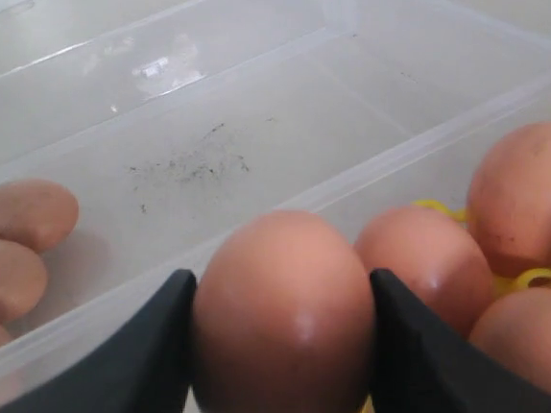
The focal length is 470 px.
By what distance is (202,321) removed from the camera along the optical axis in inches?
3.92

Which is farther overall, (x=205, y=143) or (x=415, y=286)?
(x=205, y=143)

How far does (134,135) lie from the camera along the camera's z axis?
0.346 meters

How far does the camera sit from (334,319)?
94 mm

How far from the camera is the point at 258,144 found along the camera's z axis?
0.303m

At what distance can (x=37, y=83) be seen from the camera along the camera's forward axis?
33.7 centimetres

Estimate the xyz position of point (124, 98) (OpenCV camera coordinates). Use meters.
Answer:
(-0.118, -0.085, 0.370)

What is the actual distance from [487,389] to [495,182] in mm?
100

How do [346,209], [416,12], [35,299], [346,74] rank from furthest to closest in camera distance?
[346,74], [416,12], [35,299], [346,209]

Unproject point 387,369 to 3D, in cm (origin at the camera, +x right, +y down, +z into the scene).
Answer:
(2.4, 3.5, 10.4)

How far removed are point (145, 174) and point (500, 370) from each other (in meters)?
0.263

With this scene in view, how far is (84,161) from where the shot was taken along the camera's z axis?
0.335m

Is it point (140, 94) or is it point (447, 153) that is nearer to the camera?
point (447, 153)

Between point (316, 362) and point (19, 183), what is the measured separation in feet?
0.744

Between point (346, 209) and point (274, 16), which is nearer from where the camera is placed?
point (346, 209)

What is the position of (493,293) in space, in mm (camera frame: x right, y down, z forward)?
(67, 27, 147)

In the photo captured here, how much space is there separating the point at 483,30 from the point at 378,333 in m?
0.196

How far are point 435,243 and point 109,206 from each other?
21.2 cm

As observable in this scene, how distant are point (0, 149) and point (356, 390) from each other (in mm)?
345

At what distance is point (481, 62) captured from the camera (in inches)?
9.94

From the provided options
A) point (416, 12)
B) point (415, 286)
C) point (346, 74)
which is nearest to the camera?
point (415, 286)

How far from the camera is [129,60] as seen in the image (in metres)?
0.355

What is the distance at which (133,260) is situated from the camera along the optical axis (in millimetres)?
252
